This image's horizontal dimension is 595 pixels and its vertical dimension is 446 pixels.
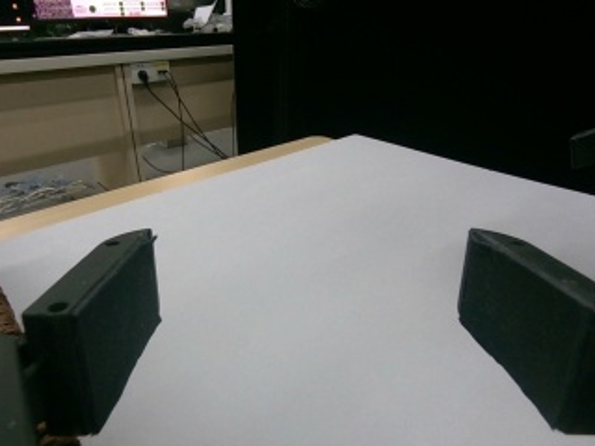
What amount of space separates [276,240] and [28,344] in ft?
1.156

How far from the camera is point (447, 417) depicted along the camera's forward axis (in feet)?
0.792

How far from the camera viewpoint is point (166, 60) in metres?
1.615

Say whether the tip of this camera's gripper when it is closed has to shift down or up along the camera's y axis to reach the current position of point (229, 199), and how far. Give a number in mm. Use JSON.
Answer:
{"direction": "up", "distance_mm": 36}

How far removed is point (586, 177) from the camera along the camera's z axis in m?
0.908

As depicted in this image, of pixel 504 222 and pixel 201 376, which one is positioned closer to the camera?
pixel 201 376

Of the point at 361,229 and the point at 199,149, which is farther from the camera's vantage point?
the point at 199,149

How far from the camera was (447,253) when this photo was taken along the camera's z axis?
40.3 cm

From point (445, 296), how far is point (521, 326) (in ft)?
0.908

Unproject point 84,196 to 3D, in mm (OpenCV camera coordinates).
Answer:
(-1058, -135, 1946)

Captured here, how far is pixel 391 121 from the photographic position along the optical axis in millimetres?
1262

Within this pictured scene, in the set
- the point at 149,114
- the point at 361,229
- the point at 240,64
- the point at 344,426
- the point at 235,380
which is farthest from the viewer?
the point at 149,114

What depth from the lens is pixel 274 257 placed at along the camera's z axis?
386mm

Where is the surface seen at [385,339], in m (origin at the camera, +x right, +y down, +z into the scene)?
(0.064, 0.084, 0.296)

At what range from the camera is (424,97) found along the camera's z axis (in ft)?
3.787

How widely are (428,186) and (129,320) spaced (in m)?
0.516

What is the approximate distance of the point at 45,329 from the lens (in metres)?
0.061

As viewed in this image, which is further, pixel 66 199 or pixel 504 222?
pixel 66 199

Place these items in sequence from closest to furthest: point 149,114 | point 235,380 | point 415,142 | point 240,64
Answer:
point 235,380 → point 415,142 → point 240,64 → point 149,114

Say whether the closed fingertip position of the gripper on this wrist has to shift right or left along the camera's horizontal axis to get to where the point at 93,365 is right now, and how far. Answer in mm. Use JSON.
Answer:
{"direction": "left", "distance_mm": 38}

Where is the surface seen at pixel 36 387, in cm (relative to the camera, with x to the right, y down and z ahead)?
(-4.1, 2.6, 6.1)

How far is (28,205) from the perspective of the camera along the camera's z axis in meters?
1.838

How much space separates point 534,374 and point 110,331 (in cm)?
8.1

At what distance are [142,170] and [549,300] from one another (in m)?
1.859

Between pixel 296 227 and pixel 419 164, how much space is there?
0.918ft

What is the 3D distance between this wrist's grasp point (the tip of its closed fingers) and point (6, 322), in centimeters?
10.3

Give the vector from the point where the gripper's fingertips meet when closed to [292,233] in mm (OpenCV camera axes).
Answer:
(-9, 3, 316)
